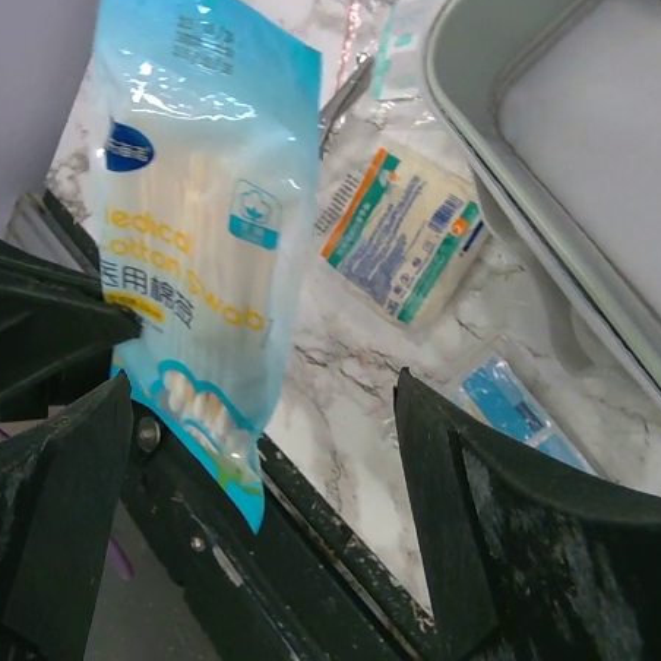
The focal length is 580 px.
tool tip to the bag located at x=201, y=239 (inches) = 2
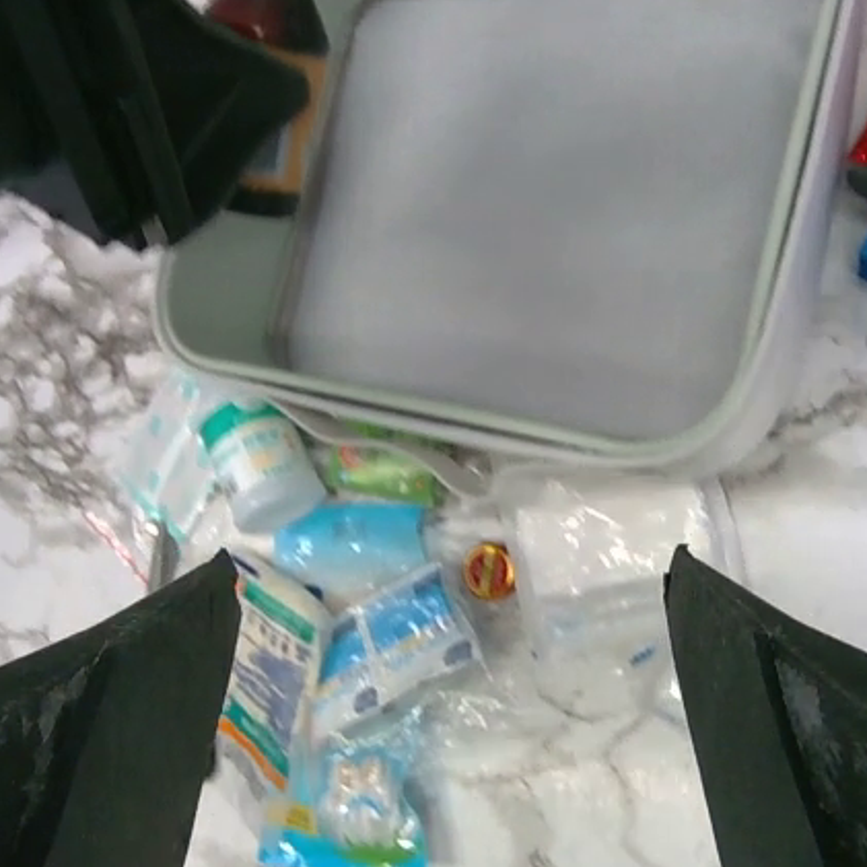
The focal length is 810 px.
tool tip to the light grey zippered medicine kit located at x=804, y=241 (inches) = 7
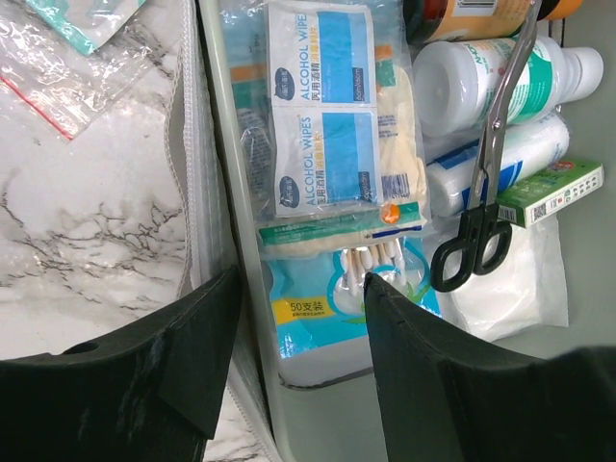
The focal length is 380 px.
tool tip to the green box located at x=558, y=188 (inches) = 6
